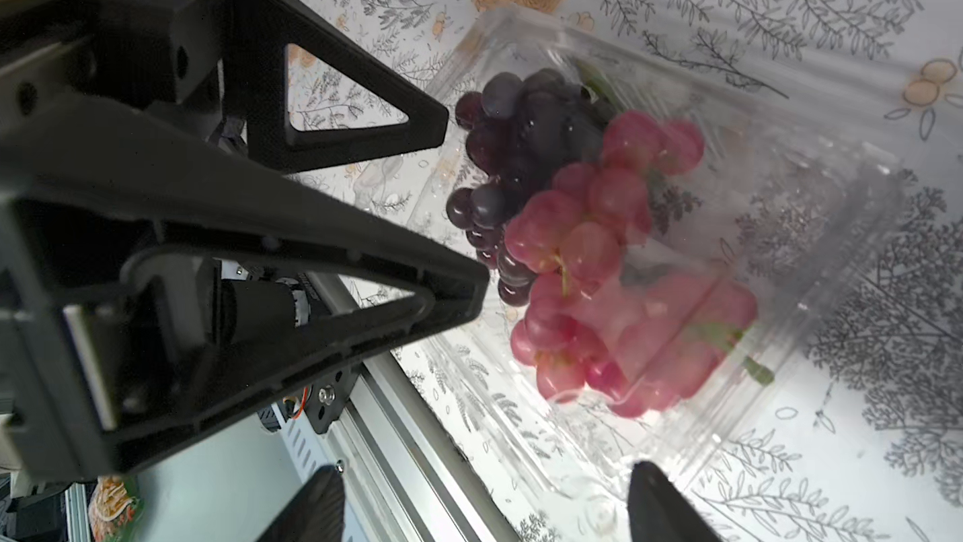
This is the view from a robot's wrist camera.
Say whether the arm needs to shift left or right to align with the container at <767, 223>.
Options: left | right
-> right
Up-down offset from the TCP line to the container at <767, 223>, per the wrist camera in mm?
-> Up 7 millimeters
Going 58 millimeters along the direction the fingers point: short of the container at <767, 223> still?
Options: Yes | No
-> Yes
